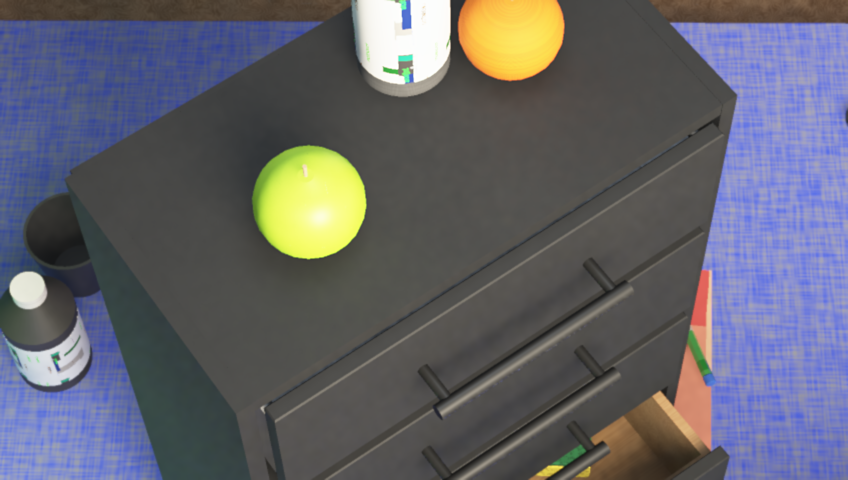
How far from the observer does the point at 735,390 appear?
193.1cm

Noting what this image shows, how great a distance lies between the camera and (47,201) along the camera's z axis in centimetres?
195.2

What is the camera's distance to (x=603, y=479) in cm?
173.9

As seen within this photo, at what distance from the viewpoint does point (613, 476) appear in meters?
1.74

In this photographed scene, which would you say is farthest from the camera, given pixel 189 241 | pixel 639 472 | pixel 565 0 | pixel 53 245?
pixel 53 245

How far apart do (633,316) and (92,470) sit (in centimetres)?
63.8

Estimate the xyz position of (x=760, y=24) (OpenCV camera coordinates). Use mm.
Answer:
(340, -218, 2129)

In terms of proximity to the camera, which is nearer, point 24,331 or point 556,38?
point 556,38

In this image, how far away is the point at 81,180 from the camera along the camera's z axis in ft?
4.27

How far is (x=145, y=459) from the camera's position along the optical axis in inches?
75.14

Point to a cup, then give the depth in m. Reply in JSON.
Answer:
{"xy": [60, 245], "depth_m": 2.002}

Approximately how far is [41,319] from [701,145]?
744 mm

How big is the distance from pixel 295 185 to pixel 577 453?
0.57 m

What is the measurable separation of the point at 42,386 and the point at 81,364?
4.2cm

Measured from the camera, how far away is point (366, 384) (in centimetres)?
127.7

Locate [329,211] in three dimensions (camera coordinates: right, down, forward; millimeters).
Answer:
(-55, -17, 1226)

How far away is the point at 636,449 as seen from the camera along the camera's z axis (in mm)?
1751

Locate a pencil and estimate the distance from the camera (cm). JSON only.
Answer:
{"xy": [700, 359], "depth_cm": 193.6}

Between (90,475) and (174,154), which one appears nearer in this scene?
(174,154)
